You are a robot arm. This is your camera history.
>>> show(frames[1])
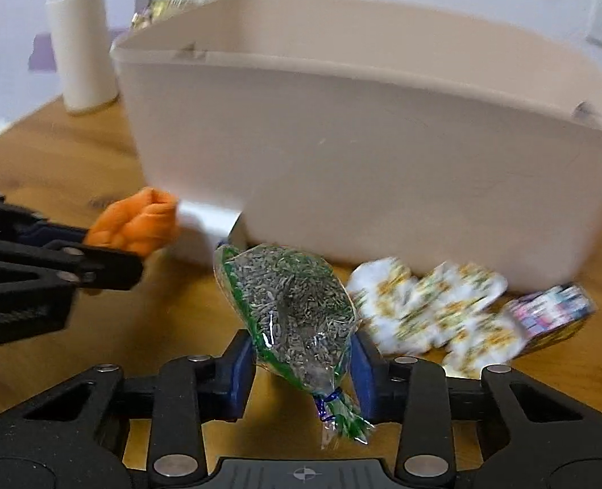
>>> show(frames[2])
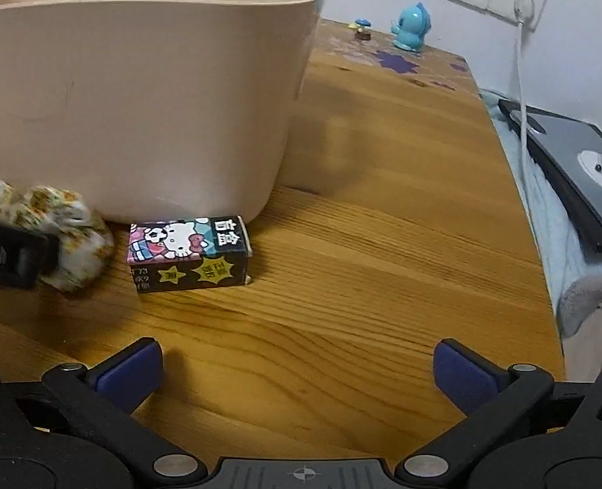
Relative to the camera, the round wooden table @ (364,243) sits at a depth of 229 mm.
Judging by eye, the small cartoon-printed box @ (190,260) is 173 mm from the camera.
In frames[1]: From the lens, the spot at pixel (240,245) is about 232 mm away.
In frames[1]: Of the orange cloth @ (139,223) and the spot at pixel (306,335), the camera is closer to the spot at pixel (306,335).
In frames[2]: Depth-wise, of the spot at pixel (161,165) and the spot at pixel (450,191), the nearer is the spot at pixel (161,165).
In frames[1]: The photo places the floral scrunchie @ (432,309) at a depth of 198 mm.
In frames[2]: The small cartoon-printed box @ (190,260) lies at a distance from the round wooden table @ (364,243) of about 98 mm.
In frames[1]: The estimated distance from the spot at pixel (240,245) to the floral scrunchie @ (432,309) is 107 mm.
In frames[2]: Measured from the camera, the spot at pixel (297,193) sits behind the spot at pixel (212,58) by 117 mm.
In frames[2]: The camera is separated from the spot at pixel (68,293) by 173 mm.
